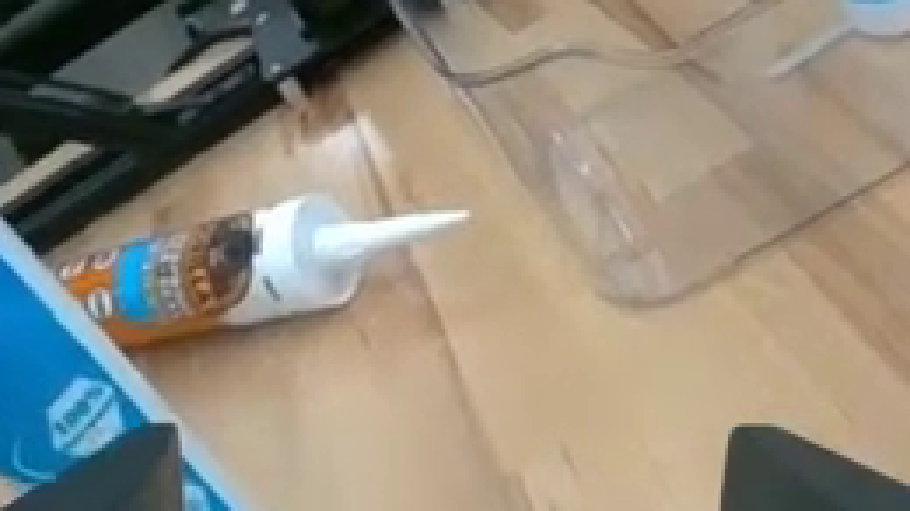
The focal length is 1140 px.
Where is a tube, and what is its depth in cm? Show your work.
Location: (267, 267)
Opposite edges: (254, 212), (283, 317)
Apparent size = sqrt((283 - 254)**2 + (317 - 212)**2) = 109 px
Real size ~ 4.6 cm
Depth = focal length * real size / apparent size = 1140 * 4.6 / 109 = 48.1 cm
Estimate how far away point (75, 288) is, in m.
0.54
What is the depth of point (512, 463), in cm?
36.4
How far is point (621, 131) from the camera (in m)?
0.47
